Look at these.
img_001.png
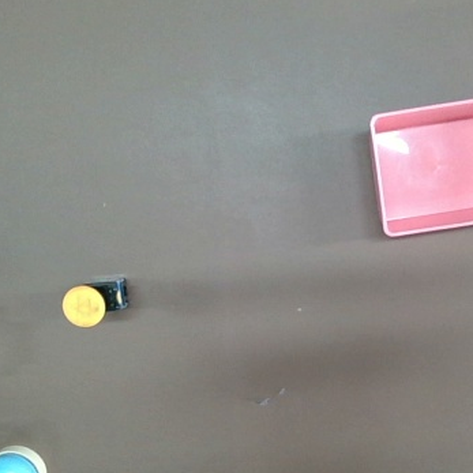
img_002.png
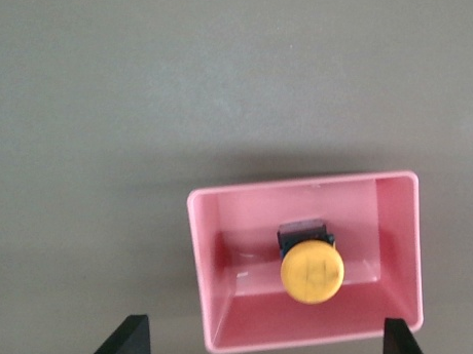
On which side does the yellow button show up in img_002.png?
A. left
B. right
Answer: B
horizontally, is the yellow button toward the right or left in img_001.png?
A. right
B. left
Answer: B
